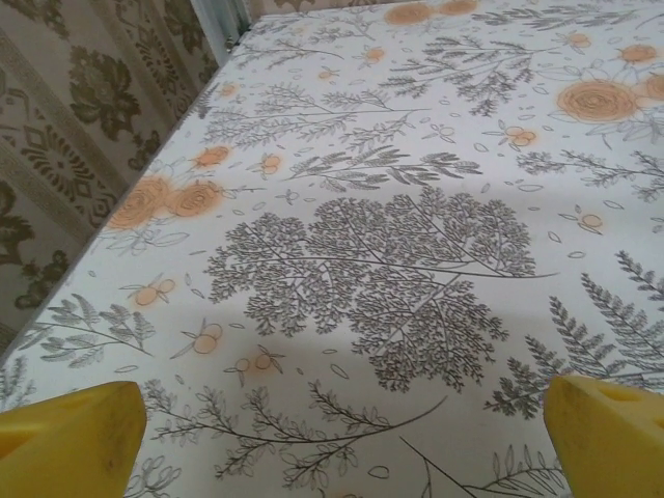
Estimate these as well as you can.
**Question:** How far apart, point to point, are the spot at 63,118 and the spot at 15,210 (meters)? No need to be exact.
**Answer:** 0.07

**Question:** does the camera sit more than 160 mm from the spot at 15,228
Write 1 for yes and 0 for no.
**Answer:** 1

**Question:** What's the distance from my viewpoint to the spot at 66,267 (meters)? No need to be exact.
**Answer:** 0.30

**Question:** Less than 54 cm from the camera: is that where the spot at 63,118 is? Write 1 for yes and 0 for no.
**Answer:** 1

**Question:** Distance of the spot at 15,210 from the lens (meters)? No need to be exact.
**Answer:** 0.26

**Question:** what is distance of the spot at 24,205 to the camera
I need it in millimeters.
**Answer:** 267

